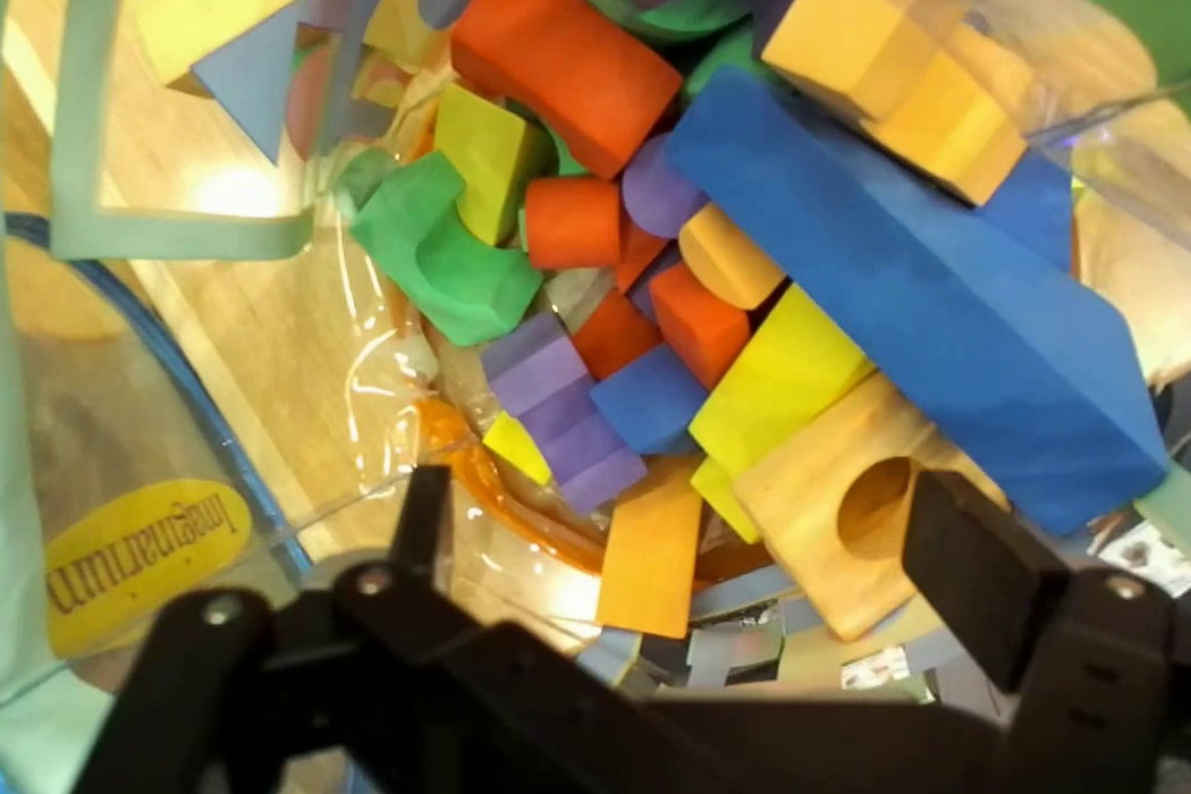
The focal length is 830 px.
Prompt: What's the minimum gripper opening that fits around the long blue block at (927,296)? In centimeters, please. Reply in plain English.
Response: A gripper closing on the long blue block at (927,296) needs an opening of about 5.3 centimeters.

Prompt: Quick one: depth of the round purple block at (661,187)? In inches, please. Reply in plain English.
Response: Looking through the camera, the round purple block at (661,187) is about 11.5 inches away.

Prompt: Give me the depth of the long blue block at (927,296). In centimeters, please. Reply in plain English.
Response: The distance between the lens and the long blue block at (927,296) is 23.4 centimeters.

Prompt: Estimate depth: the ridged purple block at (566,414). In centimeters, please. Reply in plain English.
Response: The camera sees the ridged purple block at (566,414) at a depth of 34.8 centimeters.

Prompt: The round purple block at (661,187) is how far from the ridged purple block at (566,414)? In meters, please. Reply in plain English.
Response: The distance separating the ridged purple block at (566,414) and the round purple block at (661,187) is roughly 0.103 meters.

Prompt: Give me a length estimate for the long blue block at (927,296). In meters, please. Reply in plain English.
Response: Measured end to end, the long blue block at (927,296) is approximately 0.166 meters.

